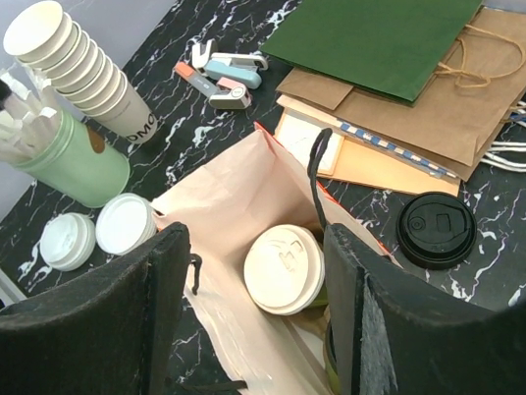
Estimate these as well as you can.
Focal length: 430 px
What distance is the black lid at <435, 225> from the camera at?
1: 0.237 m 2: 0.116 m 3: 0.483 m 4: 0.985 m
3: 0.483 m
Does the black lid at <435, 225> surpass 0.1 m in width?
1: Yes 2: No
2: No
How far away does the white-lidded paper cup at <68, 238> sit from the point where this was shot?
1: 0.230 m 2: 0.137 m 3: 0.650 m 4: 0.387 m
3: 0.650 m
